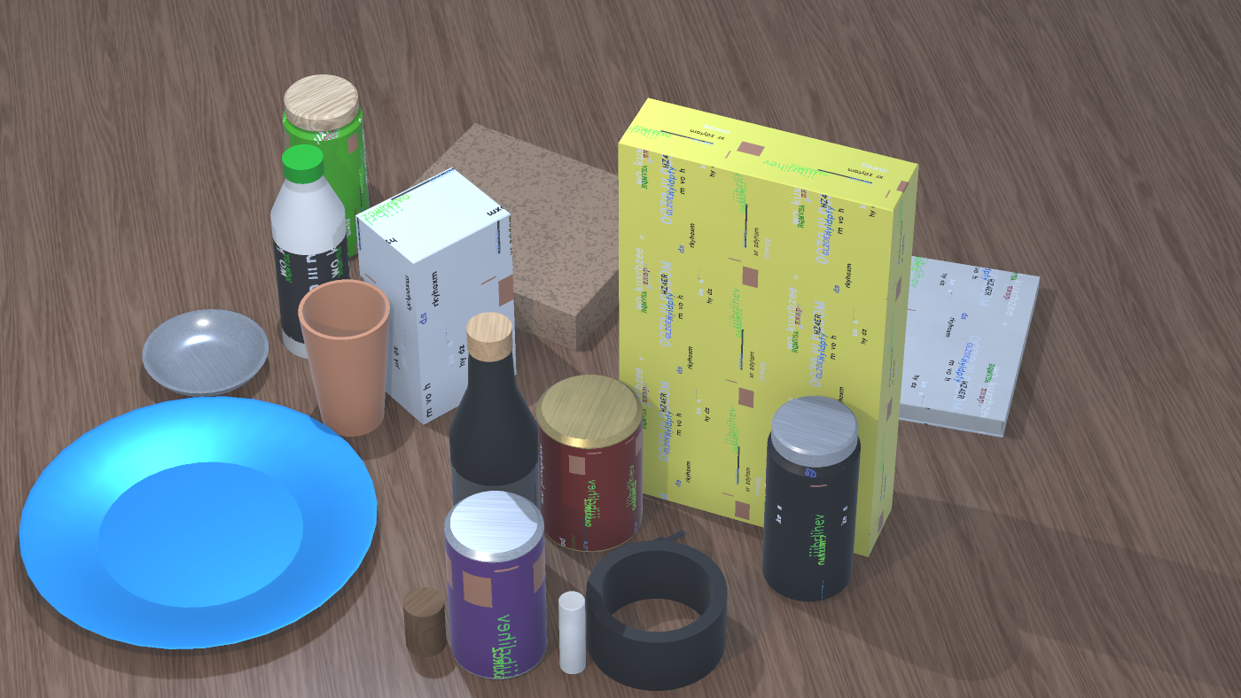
[INFO] the bottle at [306, 237] depth value: 2.3 m
[INFO] depth reading for the cylinder at [425, 622]: 2.1 m
[INFO] Distance (the can at [590, 462], the bottle at [306, 237]): 0.3 m
[INFO] the box at [436, 283] depth from viewpoint: 2.2 m
[INFO] the can at [590, 462] range from camera: 2.1 m
[INFO] the surface at [179, 252] range from camera: 2.4 m
[INFO] the surface at [681, 476] z distance from camera: 2.2 m
